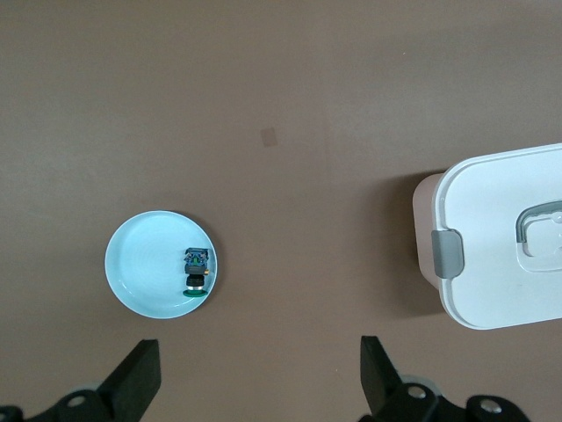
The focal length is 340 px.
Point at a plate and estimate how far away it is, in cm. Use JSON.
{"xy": [145, 254], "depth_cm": 58.1}
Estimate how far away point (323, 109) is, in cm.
57.0
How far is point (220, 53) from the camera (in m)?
0.553
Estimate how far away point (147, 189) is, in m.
0.572
